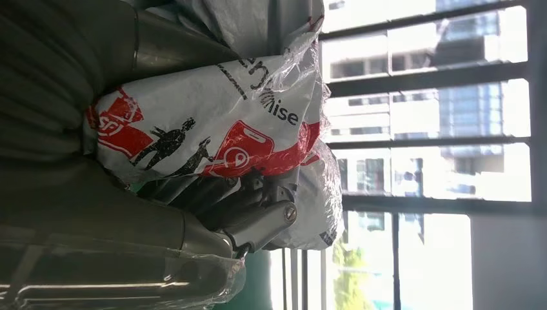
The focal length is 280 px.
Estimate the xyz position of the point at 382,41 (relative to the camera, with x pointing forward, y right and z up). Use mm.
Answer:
(3126, 1242, 1322)

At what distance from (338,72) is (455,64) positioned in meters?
1.200

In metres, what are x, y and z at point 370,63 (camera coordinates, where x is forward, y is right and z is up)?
(3.184, 1.129, 1.090)

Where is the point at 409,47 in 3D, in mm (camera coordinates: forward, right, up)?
(2982, 1487, 1200)

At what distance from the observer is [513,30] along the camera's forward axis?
2.530m

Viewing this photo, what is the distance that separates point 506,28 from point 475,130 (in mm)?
964

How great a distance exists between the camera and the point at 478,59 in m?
2.667

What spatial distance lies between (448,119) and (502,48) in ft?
2.516

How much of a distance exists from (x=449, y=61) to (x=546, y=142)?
109.8 centimetres

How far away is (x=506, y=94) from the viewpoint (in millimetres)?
2532

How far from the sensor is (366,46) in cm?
320.8

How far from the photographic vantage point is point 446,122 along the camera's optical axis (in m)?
2.765

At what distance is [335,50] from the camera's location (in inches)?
132.86

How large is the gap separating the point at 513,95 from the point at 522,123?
26.6 centimetres

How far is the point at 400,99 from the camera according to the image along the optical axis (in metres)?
2.994

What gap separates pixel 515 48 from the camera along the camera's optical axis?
2.516 m

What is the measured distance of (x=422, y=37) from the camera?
292.1 cm
